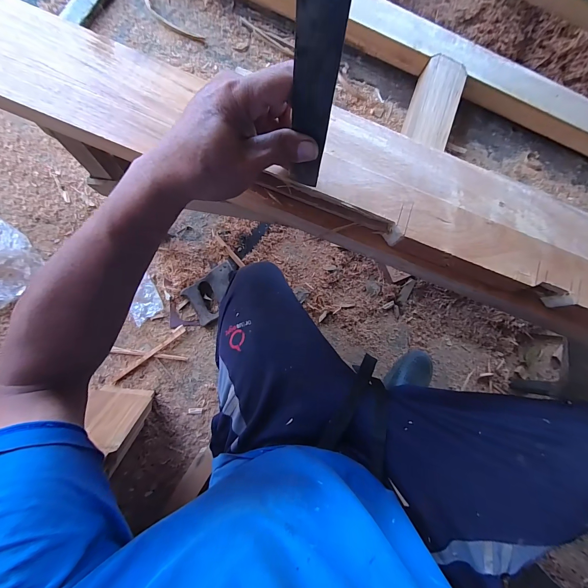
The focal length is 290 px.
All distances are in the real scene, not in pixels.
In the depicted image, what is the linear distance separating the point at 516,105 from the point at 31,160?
1.078m

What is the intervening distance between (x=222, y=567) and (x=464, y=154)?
20.58 inches

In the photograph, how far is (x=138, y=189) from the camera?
0.208 m

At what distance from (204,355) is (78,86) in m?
0.604

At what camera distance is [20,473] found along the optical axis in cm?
20.3

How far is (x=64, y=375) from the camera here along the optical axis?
0.251 metres

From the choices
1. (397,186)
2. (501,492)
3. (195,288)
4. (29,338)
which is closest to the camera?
(29,338)

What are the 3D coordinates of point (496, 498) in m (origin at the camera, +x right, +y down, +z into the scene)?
(0.268, 0.271, 0.386)

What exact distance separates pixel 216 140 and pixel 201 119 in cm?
1.6

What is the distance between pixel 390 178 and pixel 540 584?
1037 mm

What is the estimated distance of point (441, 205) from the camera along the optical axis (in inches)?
11.81

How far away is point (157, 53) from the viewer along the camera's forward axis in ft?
1.198

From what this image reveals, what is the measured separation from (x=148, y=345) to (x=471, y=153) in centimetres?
78.6

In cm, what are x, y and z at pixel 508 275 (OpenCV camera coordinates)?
(21.9, -1.8, 29.8)

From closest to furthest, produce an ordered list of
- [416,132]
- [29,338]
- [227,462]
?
1. [29,338]
2. [416,132]
3. [227,462]

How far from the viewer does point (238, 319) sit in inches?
20.66

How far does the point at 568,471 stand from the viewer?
14.05 inches

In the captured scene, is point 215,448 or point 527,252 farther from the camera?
point 215,448

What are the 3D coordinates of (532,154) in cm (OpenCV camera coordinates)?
(33.9, -19.8, 41.5)

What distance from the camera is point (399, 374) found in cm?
76.5

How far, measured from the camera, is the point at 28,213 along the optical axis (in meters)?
0.762

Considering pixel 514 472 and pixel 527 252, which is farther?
pixel 514 472

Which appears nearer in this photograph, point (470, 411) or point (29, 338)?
point (29, 338)
